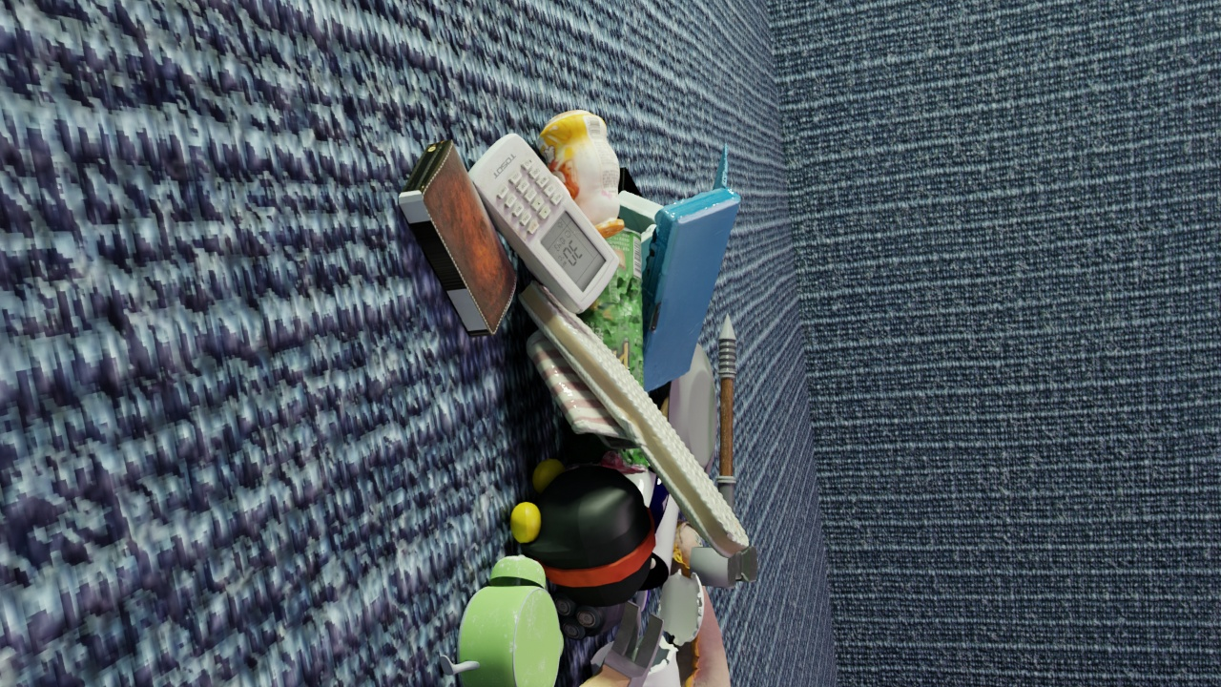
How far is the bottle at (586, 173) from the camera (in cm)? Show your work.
Opposite edges: (561, 112), (617, 231)
Real span across the view ≈ 11.5 cm
Span in the image = √((617 − 561)² + (231 − 112)²) = 132 px
Focal length ≈ 880 px
Distance = focal length × real span / span in the image = 880 × 11.5 / 132 = 76.7 cm
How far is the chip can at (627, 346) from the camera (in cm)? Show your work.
Opposite edges: (623, 229), (629, 466)
Real span across the view ≈ 21.3 cm
Span in the image = √((629 − 623)² + (466 − 229)²) = 237 px
Distance = focal length × real span / span in the image = 880 × 21.3 / 237 = 79.1 cm
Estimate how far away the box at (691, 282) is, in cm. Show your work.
Opposite edges: (722, 149), (650, 390)
Real span across the view ≈ 25.7 cm
Span in the image = √((722 − 650)² + (390 − 149)²) = 252 px
Distance = focal length × real span / span in the image = 880 × 25.7 / 252 = 89.7 cm
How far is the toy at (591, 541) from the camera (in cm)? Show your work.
Opposite edges: (583, 465), (583, 605)
Real span across the view ≈ 10.9 cm
Span in the image = 605 − 465 = 140 px
Distance = focal length × real span / span in the image = 880 × 10.9 / 140 = 68.5 cm
